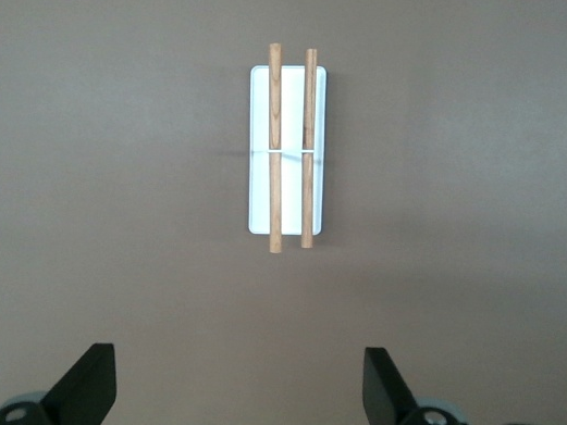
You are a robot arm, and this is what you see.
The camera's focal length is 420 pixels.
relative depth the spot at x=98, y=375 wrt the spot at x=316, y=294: -50.7cm
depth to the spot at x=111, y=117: 60.6cm
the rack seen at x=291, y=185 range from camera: 58.1cm
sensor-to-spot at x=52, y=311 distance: 64.2cm
